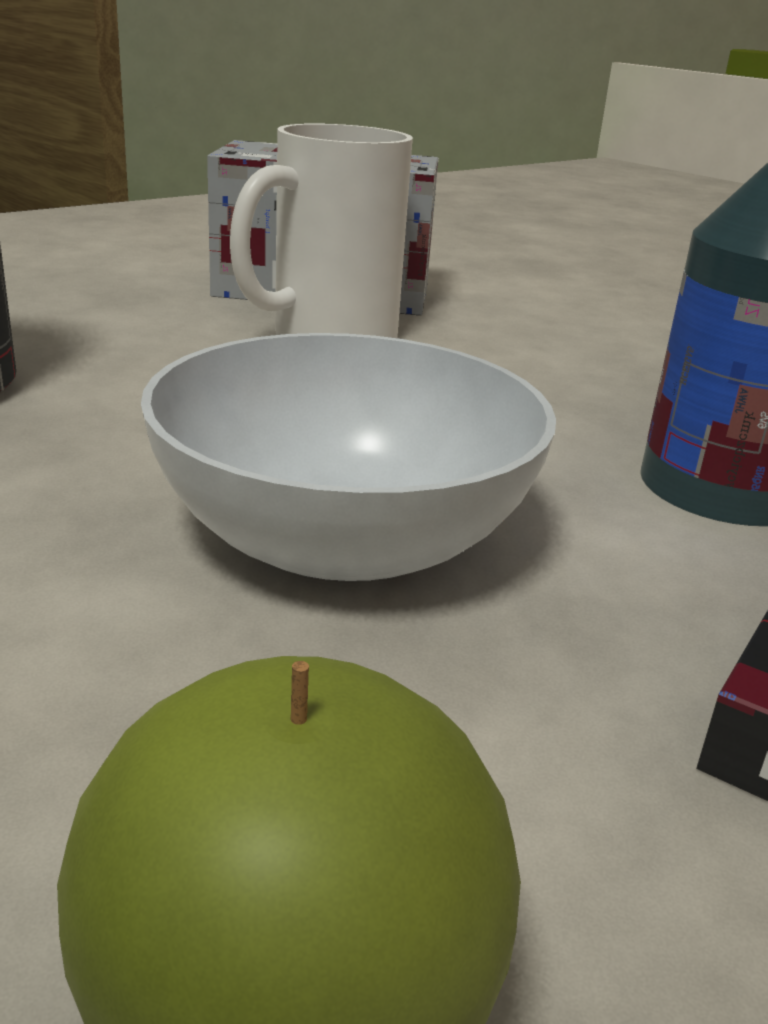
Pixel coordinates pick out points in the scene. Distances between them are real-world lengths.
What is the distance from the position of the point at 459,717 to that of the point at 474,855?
0.114 m

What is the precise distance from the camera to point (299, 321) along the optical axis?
1.646 feet

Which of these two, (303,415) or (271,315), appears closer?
(303,415)

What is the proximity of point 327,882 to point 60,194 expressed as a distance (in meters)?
1.562

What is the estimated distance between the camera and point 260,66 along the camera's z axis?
2.850 m

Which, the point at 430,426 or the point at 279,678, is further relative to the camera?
the point at 430,426

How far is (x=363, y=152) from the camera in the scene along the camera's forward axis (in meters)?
0.457

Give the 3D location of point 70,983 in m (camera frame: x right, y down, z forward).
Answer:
(-0.048, 0.072, 0.144)

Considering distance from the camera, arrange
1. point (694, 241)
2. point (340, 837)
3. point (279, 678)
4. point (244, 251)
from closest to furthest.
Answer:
point (340, 837), point (279, 678), point (694, 241), point (244, 251)

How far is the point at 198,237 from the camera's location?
712 mm

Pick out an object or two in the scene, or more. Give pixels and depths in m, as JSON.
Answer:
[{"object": "mug", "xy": [330, 229], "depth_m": 0.473}]

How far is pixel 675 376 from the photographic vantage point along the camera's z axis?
0.361m

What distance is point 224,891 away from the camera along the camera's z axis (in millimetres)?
127

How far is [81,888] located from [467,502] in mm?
156

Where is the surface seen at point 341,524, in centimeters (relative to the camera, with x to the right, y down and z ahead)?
(-1.2, 0.3, 26.0)

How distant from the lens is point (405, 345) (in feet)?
1.203

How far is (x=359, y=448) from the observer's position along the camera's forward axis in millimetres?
370

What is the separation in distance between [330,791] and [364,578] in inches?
6.27
